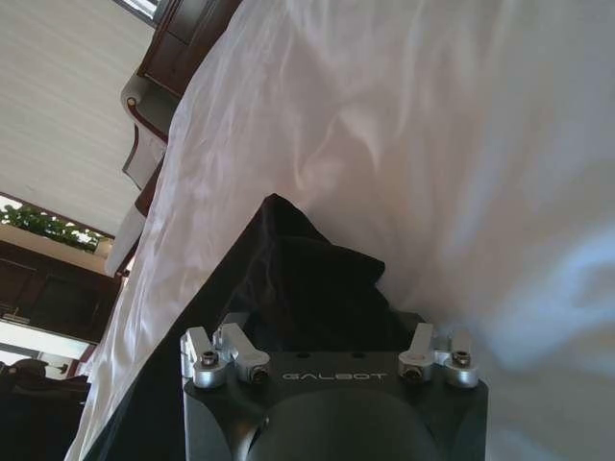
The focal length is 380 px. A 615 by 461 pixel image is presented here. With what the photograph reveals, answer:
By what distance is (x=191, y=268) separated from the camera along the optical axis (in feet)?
1.546

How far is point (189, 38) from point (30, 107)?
176.2 centimetres

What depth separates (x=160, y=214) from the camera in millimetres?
796

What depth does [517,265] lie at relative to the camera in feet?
0.489

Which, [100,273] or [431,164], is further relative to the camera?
[100,273]

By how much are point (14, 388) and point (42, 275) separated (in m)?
2.090

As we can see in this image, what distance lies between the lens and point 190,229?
544 millimetres

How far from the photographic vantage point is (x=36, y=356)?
14.732 feet

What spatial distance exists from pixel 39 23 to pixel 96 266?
302.3cm

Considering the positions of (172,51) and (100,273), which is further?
(100,273)

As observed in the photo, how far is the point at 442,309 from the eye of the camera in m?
0.172

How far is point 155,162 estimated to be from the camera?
3.575 m

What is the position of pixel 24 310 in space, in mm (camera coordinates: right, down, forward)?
(-3137, 869, 4197)

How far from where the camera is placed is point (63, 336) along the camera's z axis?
169.89 inches

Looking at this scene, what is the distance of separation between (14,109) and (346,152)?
162.07 inches

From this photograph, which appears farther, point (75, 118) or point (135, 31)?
point (75, 118)

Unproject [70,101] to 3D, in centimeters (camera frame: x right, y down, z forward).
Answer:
(-207.2, -118.0, 332.2)
